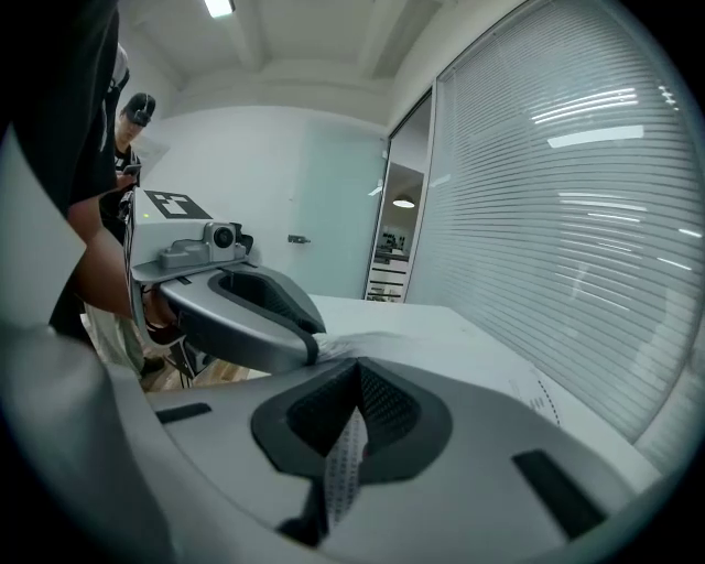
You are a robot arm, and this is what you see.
**What is the depth value of the surface at column 508, row 227? Tell me briefly.**
0.405 m from the camera.

**I want the one farther from the camera, the surface at column 221, row 329 or the surface at column 449, row 209. Tell me briefly.**
That's the surface at column 449, row 209.

**Compute the depth of the surface at column 295, row 152 in camera coordinates. Tell me briefly.**
Close to 1.330 m.

**Report the depth value at the surface at column 246, row 273. Tell me briefly.**
The surface at column 246, row 273 sits about 0.111 m away.

**I'm trying to tell which is farther from the camera, the surface at column 497, row 323 or the surface at column 376, row 275. Tell me briefly.**
I think the surface at column 376, row 275.

